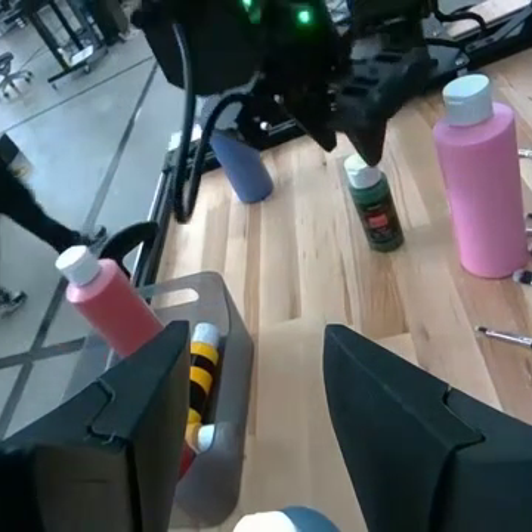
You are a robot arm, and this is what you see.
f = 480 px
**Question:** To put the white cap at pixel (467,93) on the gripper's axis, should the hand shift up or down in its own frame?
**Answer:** up

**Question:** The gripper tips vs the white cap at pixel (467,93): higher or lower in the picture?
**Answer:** lower

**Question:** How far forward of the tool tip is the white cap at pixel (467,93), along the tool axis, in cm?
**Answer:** 22.4

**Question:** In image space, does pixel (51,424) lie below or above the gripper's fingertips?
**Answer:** below

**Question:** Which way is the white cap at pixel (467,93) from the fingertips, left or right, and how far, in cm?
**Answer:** right 14.8

